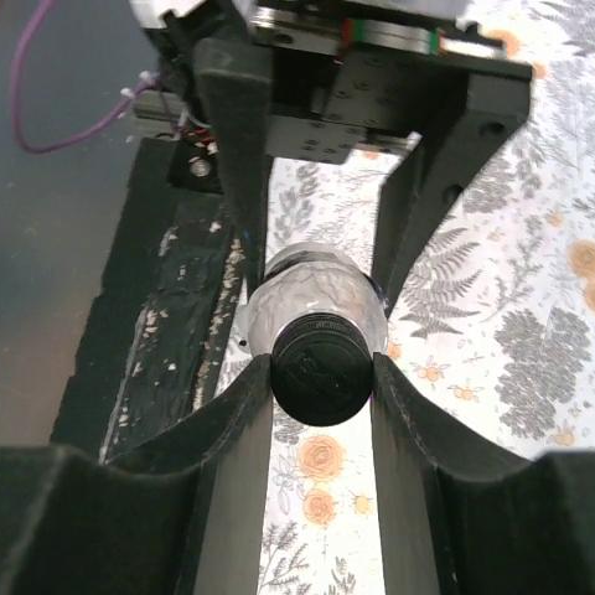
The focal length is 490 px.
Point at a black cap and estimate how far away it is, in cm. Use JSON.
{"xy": [321, 360], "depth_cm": 13.6}
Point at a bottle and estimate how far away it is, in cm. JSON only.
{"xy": [312, 315], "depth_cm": 14.9}
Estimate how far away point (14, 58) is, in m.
0.58
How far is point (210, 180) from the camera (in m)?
0.52
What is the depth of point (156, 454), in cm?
7.4
